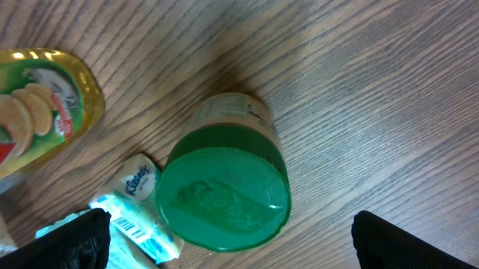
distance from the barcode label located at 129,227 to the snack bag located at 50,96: 10.1 centimetres
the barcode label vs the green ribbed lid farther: the barcode label
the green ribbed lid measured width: 6.2 centimetres
